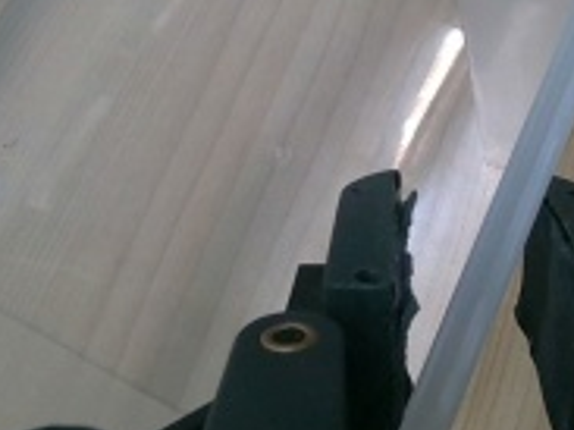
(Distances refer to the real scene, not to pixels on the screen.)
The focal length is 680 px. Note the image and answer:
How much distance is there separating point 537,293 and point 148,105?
0.147 meters

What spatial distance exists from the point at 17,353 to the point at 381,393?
151 mm

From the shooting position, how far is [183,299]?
192 mm

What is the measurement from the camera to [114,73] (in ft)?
0.706

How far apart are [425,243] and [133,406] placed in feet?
0.289

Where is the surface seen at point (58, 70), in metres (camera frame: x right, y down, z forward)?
(-0.069, -0.045, 0.222)

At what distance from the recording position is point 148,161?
0.672ft

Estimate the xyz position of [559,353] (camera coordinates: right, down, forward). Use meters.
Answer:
(0.034, 0.017, 0.081)

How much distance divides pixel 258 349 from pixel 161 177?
0.137 meters

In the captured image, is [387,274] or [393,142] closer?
[387,274]

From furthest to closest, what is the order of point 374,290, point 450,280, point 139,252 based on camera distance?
point 139,252 > point 450,280 > point 374,290

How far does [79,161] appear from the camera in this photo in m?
0.212

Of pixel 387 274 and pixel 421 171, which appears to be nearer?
pixel 387 274

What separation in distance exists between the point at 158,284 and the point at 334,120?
6.6 centimetres

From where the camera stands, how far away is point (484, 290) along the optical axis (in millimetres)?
84

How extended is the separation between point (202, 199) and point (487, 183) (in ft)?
0.260

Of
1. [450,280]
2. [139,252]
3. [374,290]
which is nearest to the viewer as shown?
[374,290]

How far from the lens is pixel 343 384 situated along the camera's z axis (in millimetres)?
66

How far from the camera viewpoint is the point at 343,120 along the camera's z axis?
0.189 meters

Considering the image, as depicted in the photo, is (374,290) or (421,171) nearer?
(374,290)

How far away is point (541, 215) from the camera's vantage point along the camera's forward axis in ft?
0.299

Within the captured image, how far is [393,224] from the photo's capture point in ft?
0.296

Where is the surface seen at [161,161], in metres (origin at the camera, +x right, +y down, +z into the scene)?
(-0.035, -0.015, 0.204)
